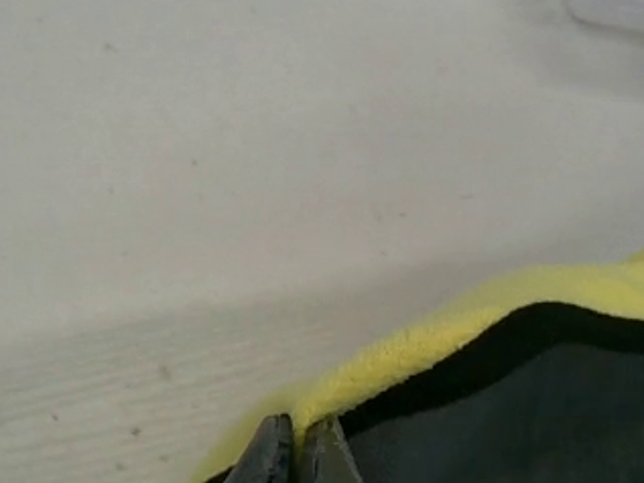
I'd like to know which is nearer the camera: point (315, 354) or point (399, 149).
Comparing how far point (315, 354) and point (399, 149) are from the camera, the nearer is point (315, 354).
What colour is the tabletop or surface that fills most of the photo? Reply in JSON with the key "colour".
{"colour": "off-white"}
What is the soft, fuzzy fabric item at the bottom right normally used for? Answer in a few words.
Wiping, cleaning or drying things
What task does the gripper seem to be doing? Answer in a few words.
Gripping the edge of a cloth
